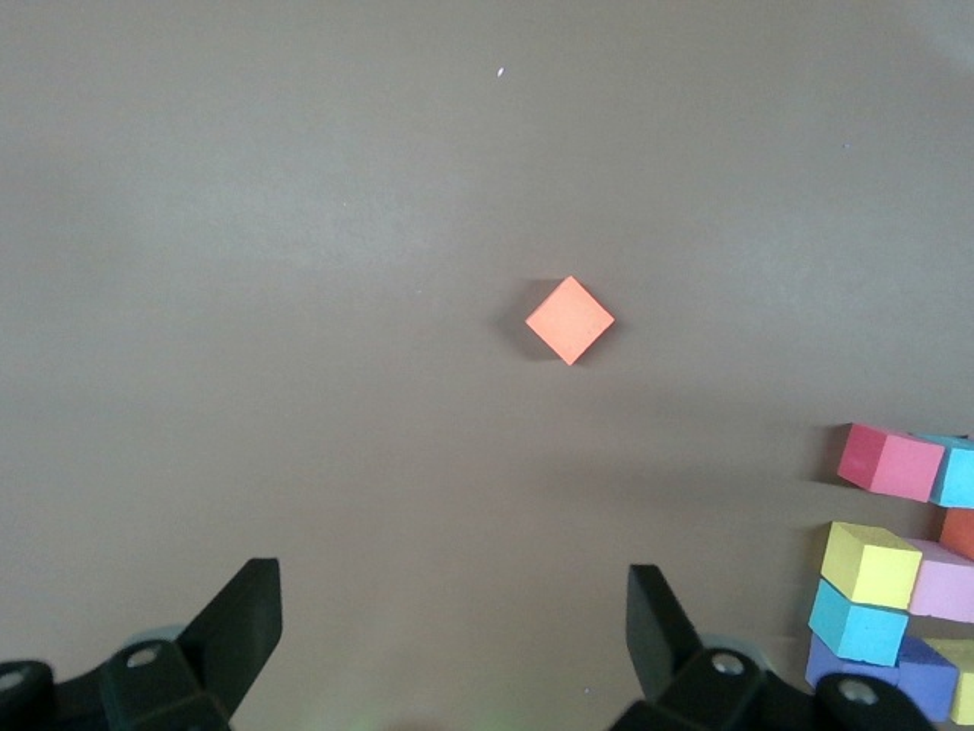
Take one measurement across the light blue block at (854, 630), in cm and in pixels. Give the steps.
Actual size ≈ 6.2 cm
Edge pixels: (843, 658), (865, 605)
Size in pixels = sqrt((865 - 843)^2 + (658 - 605)^2) = 57 px
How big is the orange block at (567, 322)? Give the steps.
Actual size ≈ 6.2 cm
Edge pixels: (547, 343), (593, 297)
Size in pixels = sqrt((593 - 547)^2 + (343 - 297)^2) = 65 px
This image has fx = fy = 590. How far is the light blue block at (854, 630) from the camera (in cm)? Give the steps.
Depth = focal length * actual size / size in pixels = 590 * 6.2 / 57 = 64.2 cm
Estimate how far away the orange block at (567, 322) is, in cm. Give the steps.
Depth = focal length * actual size / size in pixels = 590 * 6.2 / 65 = 56.3 cm
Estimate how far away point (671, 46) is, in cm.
58.7
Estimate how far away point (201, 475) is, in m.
0.654
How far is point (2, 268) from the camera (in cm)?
62.6
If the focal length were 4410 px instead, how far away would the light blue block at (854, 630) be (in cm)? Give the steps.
Depth = focal length * actual size / size in pixels = 4410 * 6.2 / 57 = 479.7 cm
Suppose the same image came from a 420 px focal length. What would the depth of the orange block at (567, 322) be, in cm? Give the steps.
Depth = focal length * actual size / size in pixels = 420 * 6.2 / 65 = 40.1 cm
